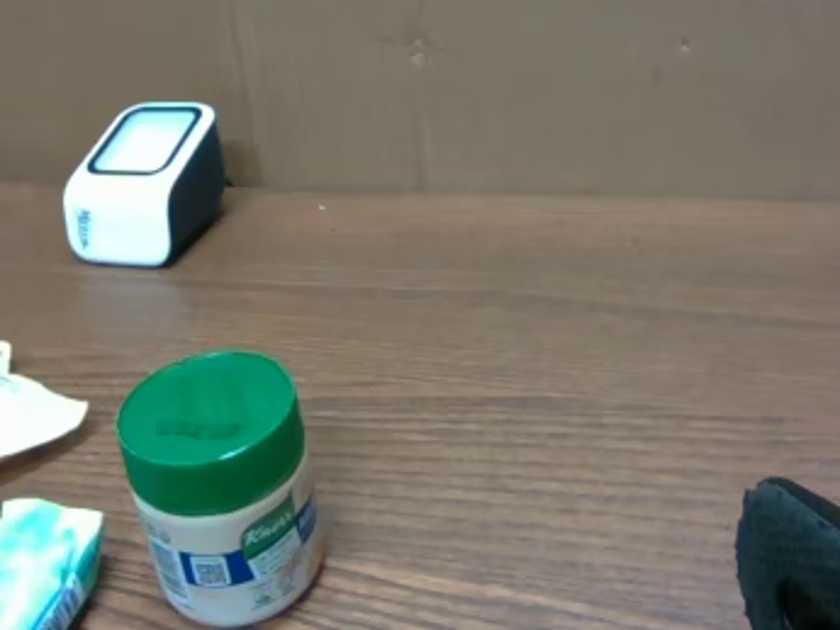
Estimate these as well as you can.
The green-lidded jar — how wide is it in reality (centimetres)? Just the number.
6.1
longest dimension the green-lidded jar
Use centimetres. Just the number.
10.1
